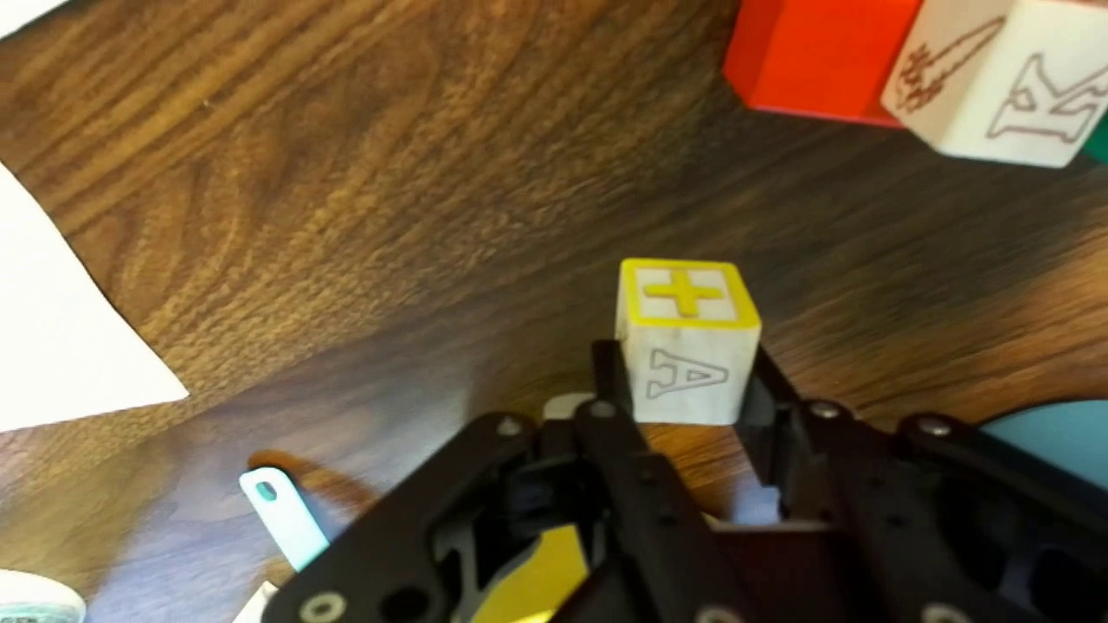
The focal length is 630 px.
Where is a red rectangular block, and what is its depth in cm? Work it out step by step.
Pixel: (814, 50)
Opposite edges: (731, 42), (893, 62)
Size in pixels = √((893 − 731)² + (62 − 42)²) = 163 px
Real size ≈ 3.9 cm
Depth = focal length × real size ÷ size in pixels = 630 × 3.9 ÷ 163 = 15.1 cm
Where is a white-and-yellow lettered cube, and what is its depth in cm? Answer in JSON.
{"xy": [686, 314], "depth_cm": 14.4}
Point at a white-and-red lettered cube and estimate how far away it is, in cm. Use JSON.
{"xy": [998, 80], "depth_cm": 12.1}
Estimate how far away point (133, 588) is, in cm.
33.3
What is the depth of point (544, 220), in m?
0.203
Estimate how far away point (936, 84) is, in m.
0.132
